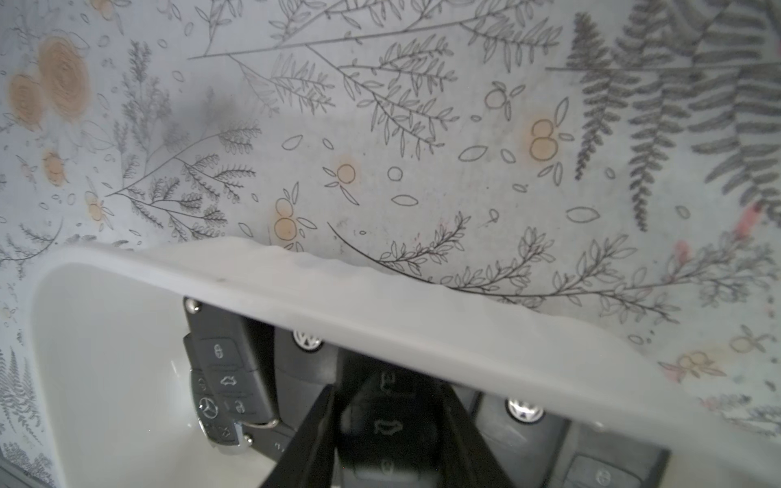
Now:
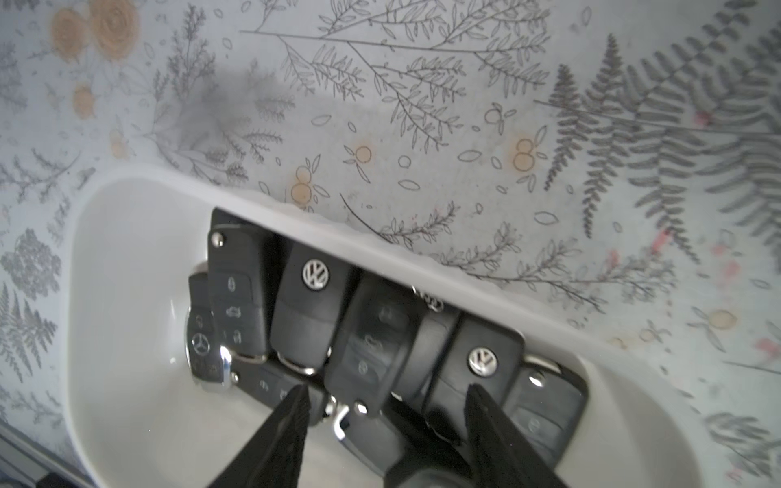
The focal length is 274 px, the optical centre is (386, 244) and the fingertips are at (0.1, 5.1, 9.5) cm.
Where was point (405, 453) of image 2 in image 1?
out of view
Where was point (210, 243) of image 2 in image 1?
[186, 309]
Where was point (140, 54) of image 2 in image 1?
[96, 107]
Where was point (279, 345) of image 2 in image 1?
[283, 414]
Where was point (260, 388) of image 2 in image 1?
[276, 450]
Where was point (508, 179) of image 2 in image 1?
[526, 174]
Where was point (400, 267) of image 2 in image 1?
[392, 343]
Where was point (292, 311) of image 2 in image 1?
[293, 379]
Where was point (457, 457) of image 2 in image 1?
out of view
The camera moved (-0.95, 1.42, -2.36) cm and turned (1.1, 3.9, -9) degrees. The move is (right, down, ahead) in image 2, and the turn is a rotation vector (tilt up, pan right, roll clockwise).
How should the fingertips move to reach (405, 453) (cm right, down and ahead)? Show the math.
Match in image 1: out of view, so can't triangulate
Depth by eye ≈ 13.9 cm
Right of the camera ≈ 1.0 cm
Down from the camera ≈ 9.9 cm
From the fingertips = (right, down, depth) - fingertips = (1.0, 9.9, 13.9) - (0.1, 5.1, 9.5) = (0.9, 4.8, 4.4) cm
Between the fingers? no
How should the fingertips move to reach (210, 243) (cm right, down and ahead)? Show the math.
Match in image 1: (186, 309)
Lens distortion: small
Without the rotation = (186, 309) rotated by (-1.1, -3.9, 9) degrees = (146, 283)
Parallax in x = 146 - 210 = -64 px
Pixels from centre = 146 - 386 = -240 px
Depth = (focal length · move right - pixels from centre · move ahead) / parallax = (274 · (-0.95) - (-240) · (-2.36)) / (-64) = (-260.3 - 566.4) / (-64) = -826.7 / (-64) = 12.9 cm
Right of the camera = (x - centre x) · depth / focal length = (210 - 386) · 12.9 / 274 = -8.3 cm
Down from the camera = (y - centre y) · depth / focal length = (243 - 244) · 12.9 / 274 = 0.0 cm
From the fingertips = (right, down, depth) - fingertips = (-8.3, 0.0, 12.9) - (0.1, 5.1, 9.5) = (-8.4, -5.1, 3.4) cm
Between the fingers? no
